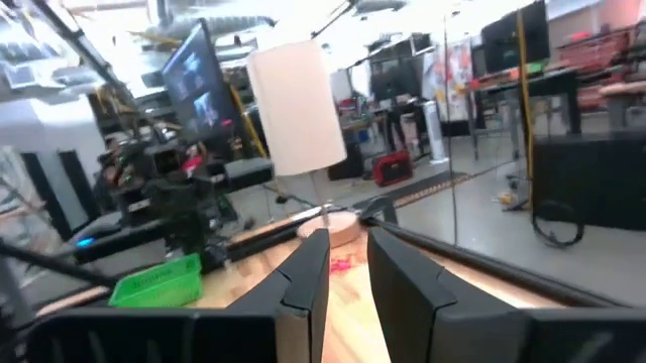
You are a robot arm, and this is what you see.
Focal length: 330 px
(1) Camera distance of point x=636, y=197? No need to be exact.
Solution: About 183 cm.
(2) Is point x=610, y=246 in front of point x=57, y=206, as seen from the camera?
Solution: Yes.
(3) Check which of point x=319, y=106 and point x=453, y=163 is farther from the camera.
Solution: Point x=453, y=163.
(4) Ranking point x=432, y=158 and point x=499, y=64 by distance from the camera, which comes out farther?
Solution: Point x=432, y=158.
(5) distance point x=636, y=197 and point x=610, y=246
No need to be exact.
Solution: About 33 cm.
